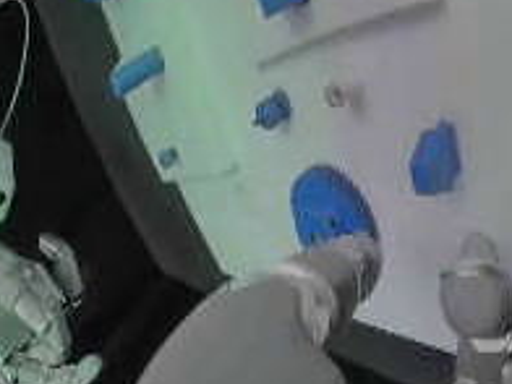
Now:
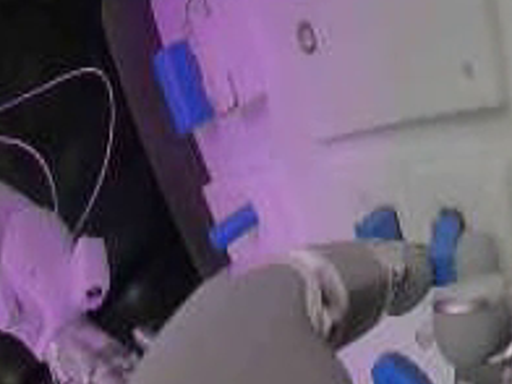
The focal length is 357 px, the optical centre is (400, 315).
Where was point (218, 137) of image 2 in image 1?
out of view
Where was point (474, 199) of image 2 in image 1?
out of view
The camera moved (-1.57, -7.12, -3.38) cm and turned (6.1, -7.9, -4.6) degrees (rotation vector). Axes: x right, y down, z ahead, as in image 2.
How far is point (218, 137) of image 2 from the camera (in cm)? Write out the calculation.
Match in image 1: out of view, so can't triangulate
Estimated depth ~ 26.4 cm
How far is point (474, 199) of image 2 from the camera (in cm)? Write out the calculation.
Match in image 1: out of view, so can't triangulate
Estimated depth ~ 13.3 cm
